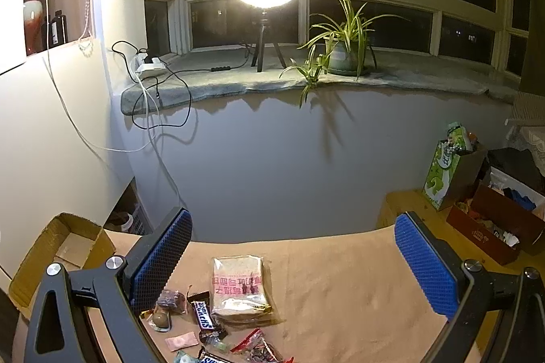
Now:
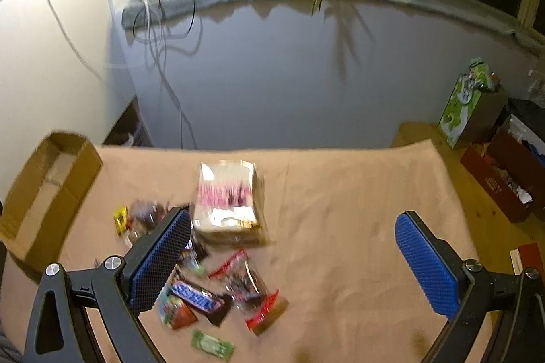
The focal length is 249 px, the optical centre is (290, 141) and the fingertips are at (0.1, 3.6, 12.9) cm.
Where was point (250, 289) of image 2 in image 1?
[269, 358]
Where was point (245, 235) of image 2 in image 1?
[260, 317]
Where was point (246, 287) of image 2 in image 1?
[265, 357]
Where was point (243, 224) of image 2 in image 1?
[258, 308]
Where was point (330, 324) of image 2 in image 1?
out of view
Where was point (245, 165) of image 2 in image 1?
[253, 258]
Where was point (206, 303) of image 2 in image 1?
out of view
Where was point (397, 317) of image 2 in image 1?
out of view
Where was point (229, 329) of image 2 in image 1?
out of view
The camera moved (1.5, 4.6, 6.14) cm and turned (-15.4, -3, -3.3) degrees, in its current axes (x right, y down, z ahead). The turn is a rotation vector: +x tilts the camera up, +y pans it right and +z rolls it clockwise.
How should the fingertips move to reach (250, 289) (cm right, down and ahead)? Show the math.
Same point in image 1: (269, 358)
Lens distortion: too large to triangulate
Estimated depth ≈ 22.5 cm
Right of the camera ≈ -4.1 cm
Down from the camera ≈ 15.5 cm
From the fingertips = (right, down, depth) − fingertips = (-4.1, 15.5, 22.5) − (0.1, 3.6, 12.9) = (-4.2, 11.9, 9.6) cm
Between the fingers? no
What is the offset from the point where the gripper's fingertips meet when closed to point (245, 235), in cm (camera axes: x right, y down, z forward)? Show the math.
Same point in image 1: (260, 317)
Lens distortion: too large to triangulate
Estimated depth ≈ 27.2 cm
Right of the camera ≈ -5.2 cm
Down from the camera ≈ 11.0 cm
From the fingertips = (right, down, depth) − fingertips = (-5.2, 11.0, 27.2) − (0.1, 3.6, 12.9) = (-5.3, 7.4, 14.3) cm
Between the fingers? no
